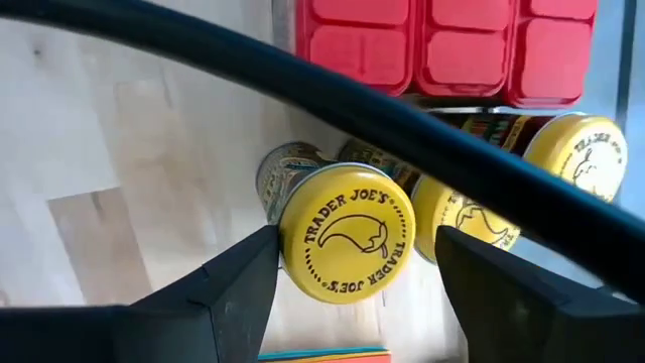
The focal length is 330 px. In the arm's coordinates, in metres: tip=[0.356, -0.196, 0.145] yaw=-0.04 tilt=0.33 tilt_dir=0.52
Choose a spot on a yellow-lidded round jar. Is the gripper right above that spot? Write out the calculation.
Yellow-lidded round jar: pixel (345, 245)
Spot straight below the gripper: (359, 239)
Offset right in the picture ≈ -0.005 m
Offset up in the picture ≈ -0.002 m
Picture right, in the arm's axes = (cos(yaw), sin(yaw)) = (cos(-0.04), sin(-0.04)) = (0.999, -0.040)
Picture up, in the arm's axes = (-sin(yaw), cos(yaw)) = (0.040, 0.999)
Move = offset right × picture right + offset up × picture up = -0.005 × (0.999, -0.040) + (-0.002) × (0.040, 0.999) = (-0.005, -0.002) m
Goal = tip + move = (0.356, -0.196) + (-0.005, -0.002) = (0.351, -0.198) m
Distance to move = √((-0.005)² + (-0.002)²) = 0.005 m
Lined up (within 0.02 m)? 0.005 < 0.02, so yes
